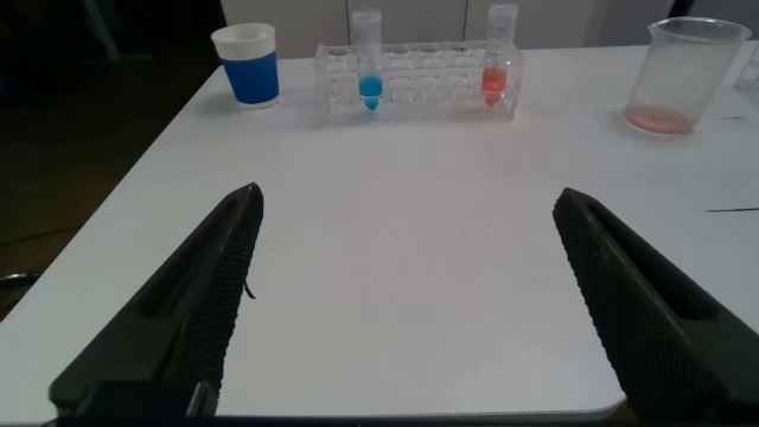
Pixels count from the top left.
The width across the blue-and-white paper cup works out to 6cm.
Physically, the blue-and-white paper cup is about 11cm in length.
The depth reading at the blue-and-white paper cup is 45cm.
